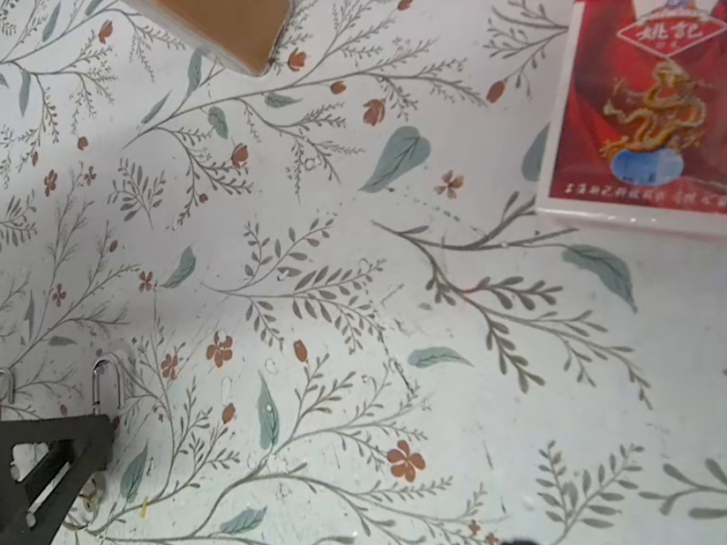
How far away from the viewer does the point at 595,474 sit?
20.9 centimetres

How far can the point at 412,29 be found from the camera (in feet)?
0.86

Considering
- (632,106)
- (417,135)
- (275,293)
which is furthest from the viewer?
(275,293)

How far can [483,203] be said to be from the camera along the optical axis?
238mm

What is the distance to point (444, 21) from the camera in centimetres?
25.6

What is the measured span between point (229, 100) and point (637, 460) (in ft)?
0.77

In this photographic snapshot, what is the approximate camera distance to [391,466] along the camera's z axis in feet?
0.79

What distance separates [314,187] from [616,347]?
136 mm

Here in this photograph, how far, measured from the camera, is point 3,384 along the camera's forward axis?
0.38 metres

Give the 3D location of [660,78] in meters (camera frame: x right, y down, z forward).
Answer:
(0.088, -0.057, 0.197)

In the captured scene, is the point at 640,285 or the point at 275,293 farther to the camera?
the point at 275,293

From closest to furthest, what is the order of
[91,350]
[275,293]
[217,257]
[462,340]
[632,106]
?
[632,106]
[462,340]
[275,293]
[217,257]
[91,350]

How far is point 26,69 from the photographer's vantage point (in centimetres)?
41.9

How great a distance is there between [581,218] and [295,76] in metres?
0.15

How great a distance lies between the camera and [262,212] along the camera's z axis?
0.29 meters

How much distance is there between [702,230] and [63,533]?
0.34 metres

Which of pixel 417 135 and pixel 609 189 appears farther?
pixel 417 135

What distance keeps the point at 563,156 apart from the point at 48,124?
354mm

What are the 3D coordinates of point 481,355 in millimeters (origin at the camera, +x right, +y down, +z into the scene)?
(41, 28, 231)

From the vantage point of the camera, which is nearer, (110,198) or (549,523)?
(549,523)

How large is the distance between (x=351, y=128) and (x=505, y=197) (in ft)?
0.25

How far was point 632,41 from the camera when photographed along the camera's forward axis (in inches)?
7.96

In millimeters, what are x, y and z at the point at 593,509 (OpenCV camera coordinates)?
(70, 70, 208)
